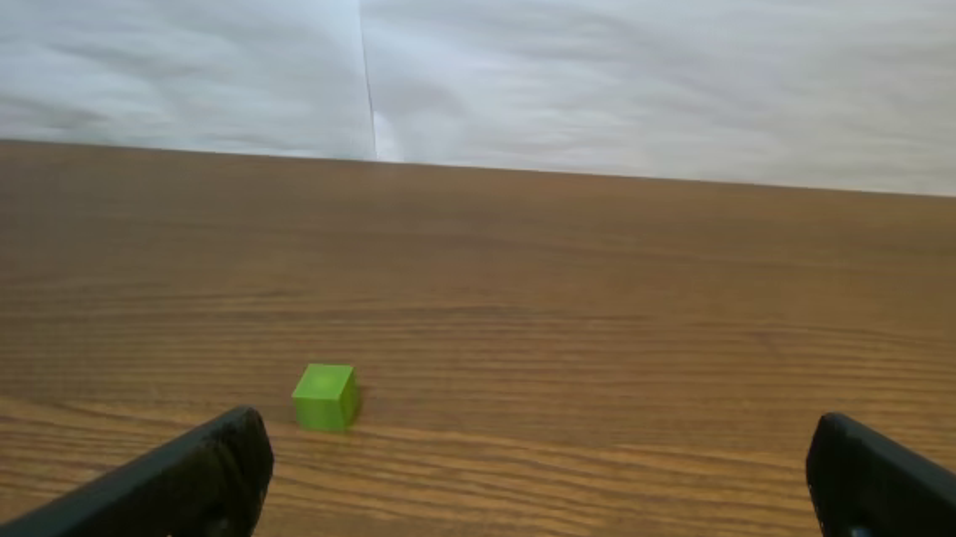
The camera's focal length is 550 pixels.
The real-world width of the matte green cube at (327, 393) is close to 3.5 centimetres.
